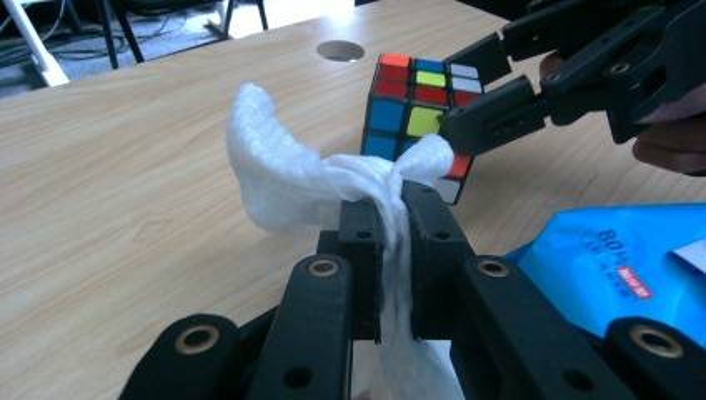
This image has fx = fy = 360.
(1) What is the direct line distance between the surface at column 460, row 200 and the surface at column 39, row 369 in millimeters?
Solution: Around 230 mm.
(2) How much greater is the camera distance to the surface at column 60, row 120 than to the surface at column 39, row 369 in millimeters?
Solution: About 112 mm further away.
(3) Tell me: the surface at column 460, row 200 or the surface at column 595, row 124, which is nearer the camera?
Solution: The surface at column 460, row 200, I think.
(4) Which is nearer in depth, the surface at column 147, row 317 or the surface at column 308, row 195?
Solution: That would be the surface at column 308, row 195.
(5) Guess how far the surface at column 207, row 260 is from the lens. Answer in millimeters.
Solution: 191 mm or so.
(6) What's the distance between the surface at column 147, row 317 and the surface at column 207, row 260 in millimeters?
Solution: My estimate is 38 mm.
